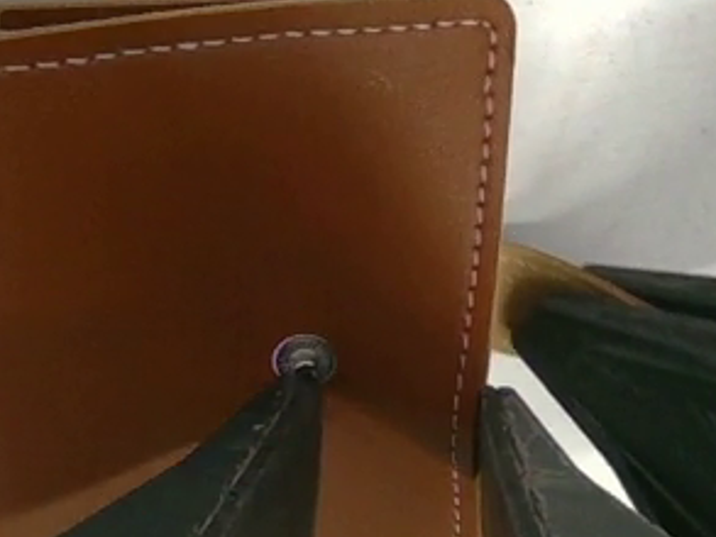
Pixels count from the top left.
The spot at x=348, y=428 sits 0.15 m from the camera.
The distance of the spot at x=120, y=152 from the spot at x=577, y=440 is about 0.14 m.
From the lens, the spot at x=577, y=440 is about 0.23 m away.
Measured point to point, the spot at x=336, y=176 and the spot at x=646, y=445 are 0.07 m apart.
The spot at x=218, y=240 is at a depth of 0.14 m.
